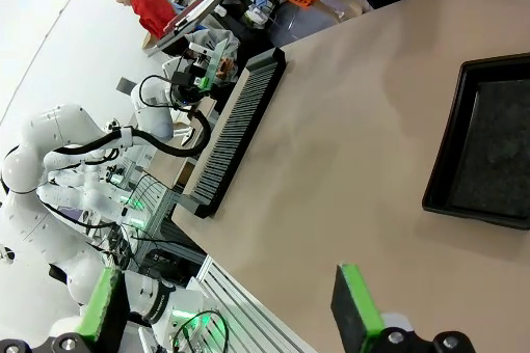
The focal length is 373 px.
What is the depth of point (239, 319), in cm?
87.5
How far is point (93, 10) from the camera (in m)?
4.84
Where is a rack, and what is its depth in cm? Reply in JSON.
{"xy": [233, 132], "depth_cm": 98.9}
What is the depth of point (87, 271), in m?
0.90
